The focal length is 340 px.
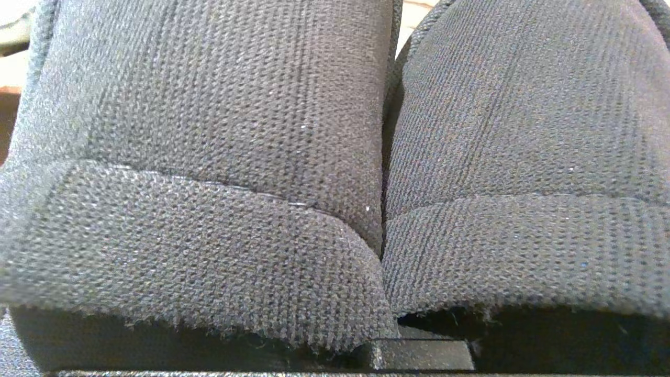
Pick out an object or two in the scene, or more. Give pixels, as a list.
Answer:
- slippers (335, 157)

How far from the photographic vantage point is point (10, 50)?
675mm
